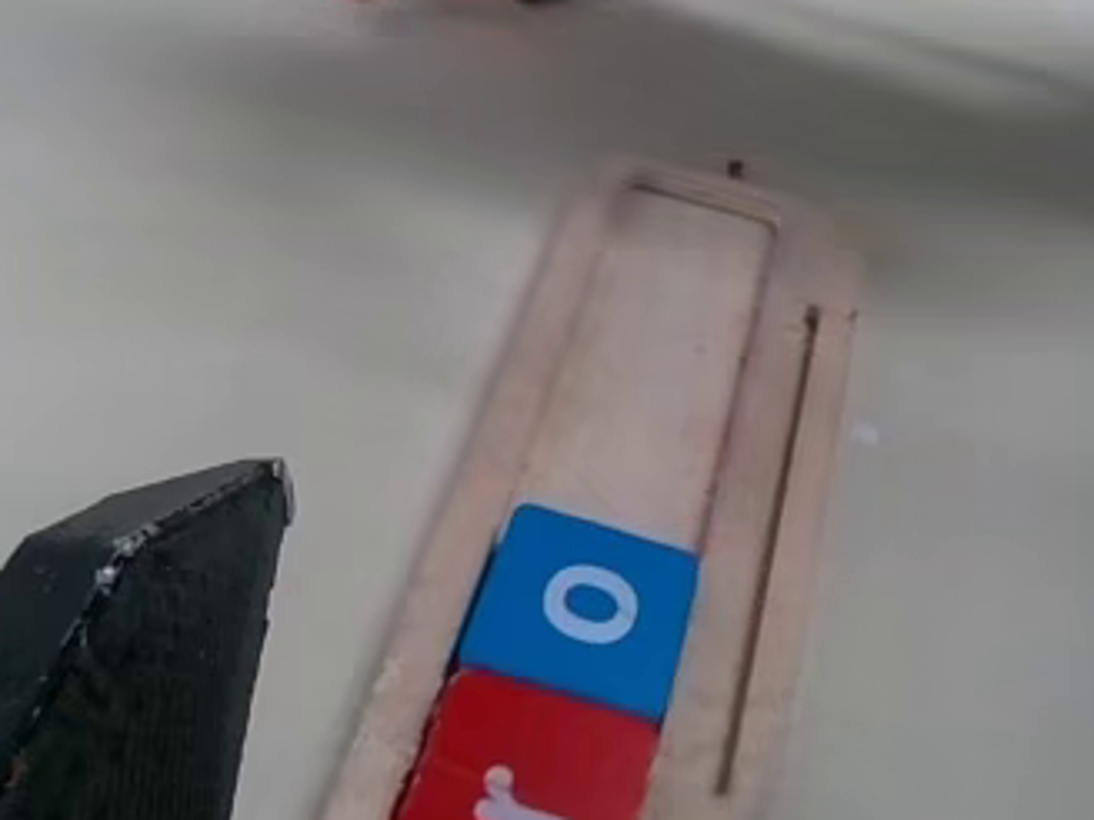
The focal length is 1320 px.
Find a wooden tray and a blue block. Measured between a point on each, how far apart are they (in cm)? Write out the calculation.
Wooden tray: at (675, 361), depth ≈ 23.8 cm
Blue block: at (578, 611), depth ≈ 19.5 cm
Offset in the image plane ≈ 4.2 cm
Depth offset = 23.8 - 19.5 = 4.3 cm
Straight-line distance = √(offset in the image plane² + depth offset²) = √(4.2² + 4.3²) = 6.0 cm
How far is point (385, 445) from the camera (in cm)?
21.7
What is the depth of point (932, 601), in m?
0.217
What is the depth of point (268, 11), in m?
0.292
